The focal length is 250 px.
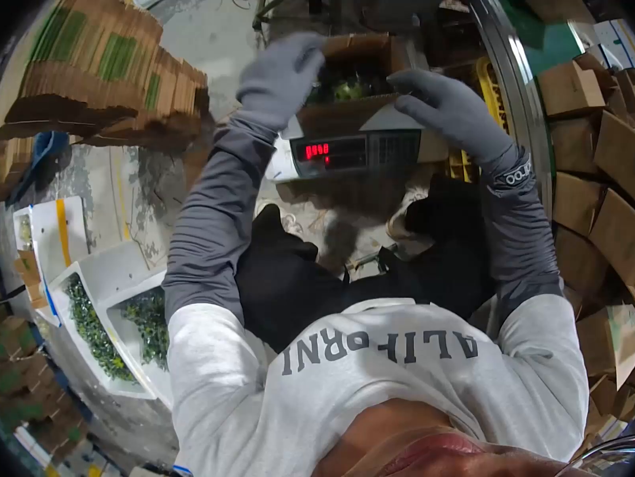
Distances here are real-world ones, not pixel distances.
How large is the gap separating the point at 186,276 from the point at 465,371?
0.944 feet

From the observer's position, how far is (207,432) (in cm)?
13.5

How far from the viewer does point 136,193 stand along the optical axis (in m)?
0.68

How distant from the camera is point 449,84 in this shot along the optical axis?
19.6 cm

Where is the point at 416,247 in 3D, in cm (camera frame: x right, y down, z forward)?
(30.2, 2.8, 70.8)

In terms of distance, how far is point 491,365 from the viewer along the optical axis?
15.1 cm

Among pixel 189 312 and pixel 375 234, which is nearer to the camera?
pixel 189 312

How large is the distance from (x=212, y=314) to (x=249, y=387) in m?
0.08

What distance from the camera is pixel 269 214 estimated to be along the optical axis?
54.2 cm

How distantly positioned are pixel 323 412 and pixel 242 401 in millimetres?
70

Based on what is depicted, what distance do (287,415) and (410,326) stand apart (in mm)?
147

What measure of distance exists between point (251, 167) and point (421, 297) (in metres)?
0.32

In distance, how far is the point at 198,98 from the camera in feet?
1.92

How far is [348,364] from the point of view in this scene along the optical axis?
0.21m

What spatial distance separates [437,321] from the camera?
21.9cm

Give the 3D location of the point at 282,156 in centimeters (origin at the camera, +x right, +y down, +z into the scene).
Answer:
(-8.6, -19.9, 56.5)

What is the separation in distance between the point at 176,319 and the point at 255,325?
0.386 ft

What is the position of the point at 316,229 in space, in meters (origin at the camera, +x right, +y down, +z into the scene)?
(-0.003, -0.026, 0.711)

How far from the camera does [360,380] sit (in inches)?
7.44

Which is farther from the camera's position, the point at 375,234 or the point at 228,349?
the point at 375,234
